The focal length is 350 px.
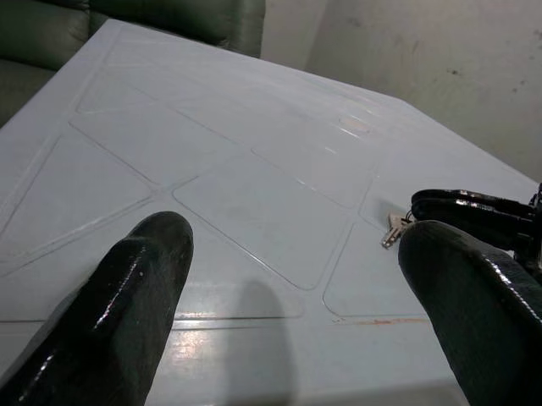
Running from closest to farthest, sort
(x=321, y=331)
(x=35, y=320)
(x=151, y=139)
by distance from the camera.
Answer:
(x=35, y=320)
(x=321, y=331)
(x=151, y=139)

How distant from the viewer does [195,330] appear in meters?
0.133

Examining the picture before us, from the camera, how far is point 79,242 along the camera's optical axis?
6.10 inches

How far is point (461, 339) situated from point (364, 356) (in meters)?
0.081

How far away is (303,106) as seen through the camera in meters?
0.532

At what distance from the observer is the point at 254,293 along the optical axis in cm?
16.1

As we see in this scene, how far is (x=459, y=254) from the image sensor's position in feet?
0.256

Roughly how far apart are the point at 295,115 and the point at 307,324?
14.40 inches

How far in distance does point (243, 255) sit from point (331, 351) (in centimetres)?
6.6

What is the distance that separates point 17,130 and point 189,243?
19.8 centimetres

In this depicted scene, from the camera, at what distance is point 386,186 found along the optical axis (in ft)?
1.114

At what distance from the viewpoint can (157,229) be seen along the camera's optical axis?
8.6 centimetres

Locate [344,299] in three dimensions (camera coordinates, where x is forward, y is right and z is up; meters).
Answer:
(0.175, 0.036, -0.051)

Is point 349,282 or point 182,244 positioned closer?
point 182,244

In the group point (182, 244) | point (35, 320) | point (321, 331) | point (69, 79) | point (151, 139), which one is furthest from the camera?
point (69, 79)

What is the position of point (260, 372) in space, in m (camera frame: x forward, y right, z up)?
(0.125, -0.005, -0.064)

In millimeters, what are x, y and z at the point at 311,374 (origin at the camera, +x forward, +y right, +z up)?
(131, 14, -67)

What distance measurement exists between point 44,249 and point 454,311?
0.154 m

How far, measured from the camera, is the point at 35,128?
23.3 centimetres

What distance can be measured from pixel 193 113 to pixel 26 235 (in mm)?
234

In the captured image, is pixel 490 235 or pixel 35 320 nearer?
pixel 35 320

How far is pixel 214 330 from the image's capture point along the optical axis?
13.6 centimetres

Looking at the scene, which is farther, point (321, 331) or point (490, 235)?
point (490, 235)
